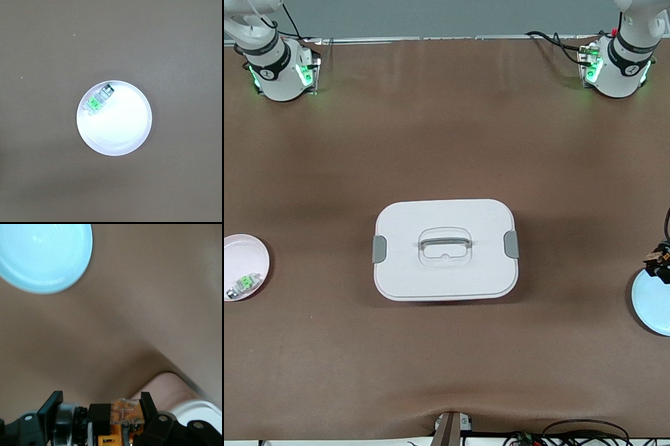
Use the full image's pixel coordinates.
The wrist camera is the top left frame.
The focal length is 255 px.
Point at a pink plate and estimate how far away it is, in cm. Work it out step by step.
Position in the image: (122, 126)
Opposite edges: (80, 101), (148, 135)
Span in pixels = sqrt((148 - 80)**2 + (135 - 101)**2) = 76 px
True span ~ 18.6 cm
Distance = focal length * true span / span in pixels = 255 * 18.6 / 76 = 62.4 cm
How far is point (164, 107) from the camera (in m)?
0.636
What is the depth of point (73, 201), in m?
0.670
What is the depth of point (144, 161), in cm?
65.4
